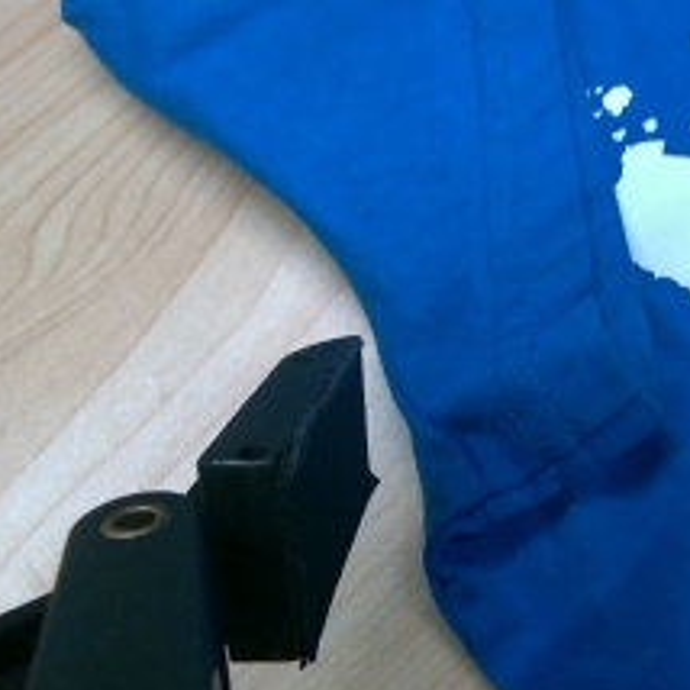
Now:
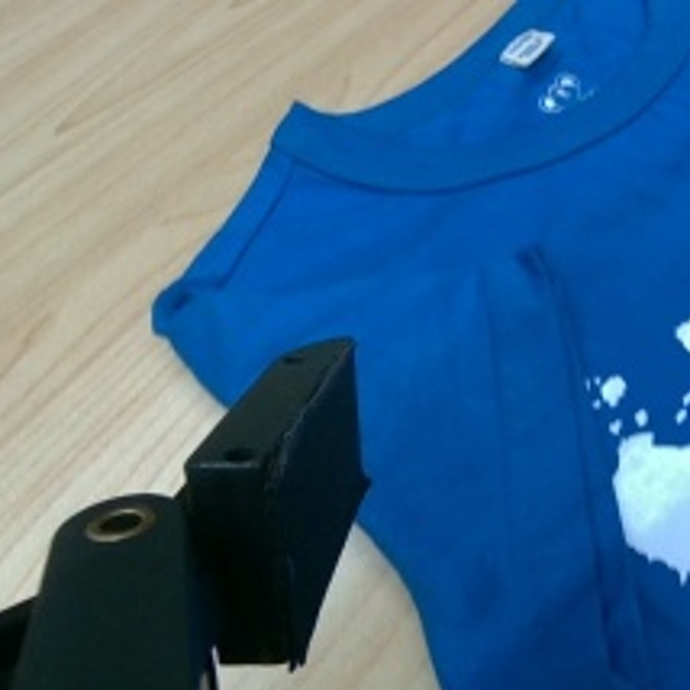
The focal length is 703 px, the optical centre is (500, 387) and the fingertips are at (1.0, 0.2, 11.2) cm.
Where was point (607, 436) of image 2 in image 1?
[610, 145]
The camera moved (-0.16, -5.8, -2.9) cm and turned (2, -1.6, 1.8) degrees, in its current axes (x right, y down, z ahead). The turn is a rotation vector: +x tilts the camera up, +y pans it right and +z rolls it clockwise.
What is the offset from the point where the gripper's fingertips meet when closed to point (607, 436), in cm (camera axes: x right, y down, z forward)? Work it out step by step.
In image 1: (610, 145)
Lens distortion: small
With the camera's turn undone = (610, 145) rotated by (-2, 1.6, -1.8) degrees = (622, 167)
Disparity in y = 167 - 436 = -269 px
Pixels from centre = 167 - 387 = -220 px
Depth = (focal length × move down - pixels from centre × move ahead) / disparity = (703 × (-5.8) - (-220) × (-2.9)) / (-269) = (-4077.4 - 638) / (-269) = -4715.4 / (-269) = 17.5 cm
Right of the camera = (x - centre x) × depth / focal length = (607 - 500) × 17.5 / 703 = 2.7 cm
Down from the camera = (y - centre y) × depth / focal length = (436 - 387) × 17.5 / 703 = 1.2 cm
From the fingertips = (right, down, depth) - fingertips = (2.7, 1.2, 17.5) - (1.0, 0.2, 11.2) = (1.7, 1.0, 6.3) cm
Between the fingers? no
